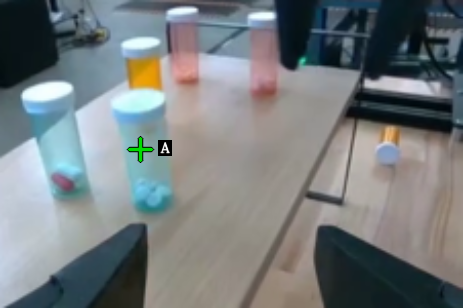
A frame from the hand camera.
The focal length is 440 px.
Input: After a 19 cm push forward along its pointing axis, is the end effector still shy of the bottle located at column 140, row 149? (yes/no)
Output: No
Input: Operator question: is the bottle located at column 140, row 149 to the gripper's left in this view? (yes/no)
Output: Yes
